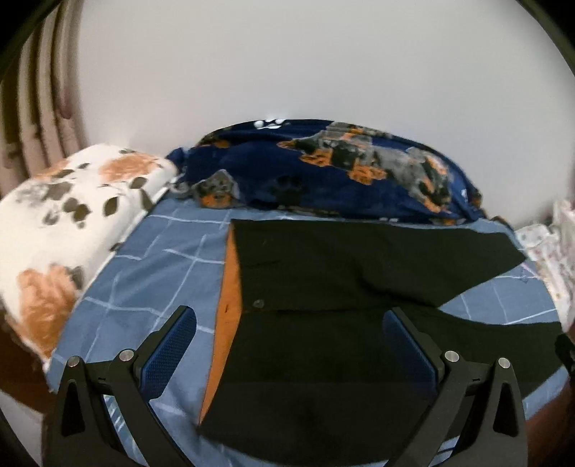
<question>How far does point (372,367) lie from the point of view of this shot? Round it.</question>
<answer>22 cm</answer>
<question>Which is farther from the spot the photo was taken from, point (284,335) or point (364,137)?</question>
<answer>point (364,137)</answer>
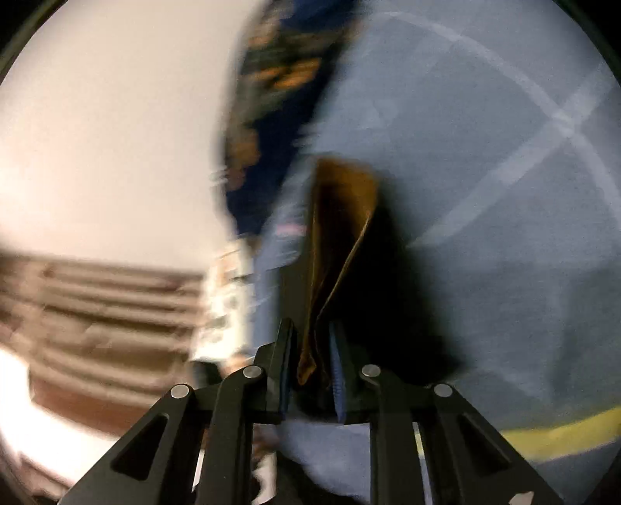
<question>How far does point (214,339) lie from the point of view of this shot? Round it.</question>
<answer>83 cm</answer>
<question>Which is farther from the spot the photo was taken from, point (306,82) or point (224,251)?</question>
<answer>point (224,251)</answer>
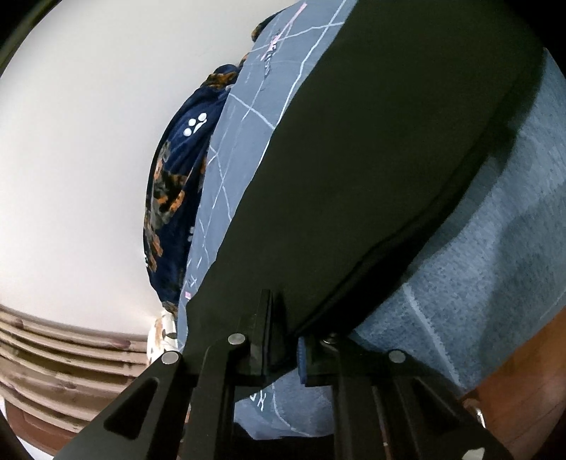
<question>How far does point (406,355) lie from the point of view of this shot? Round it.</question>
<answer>7 cm</answer>
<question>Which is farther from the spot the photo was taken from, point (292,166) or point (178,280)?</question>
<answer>point (178,280)</answer>
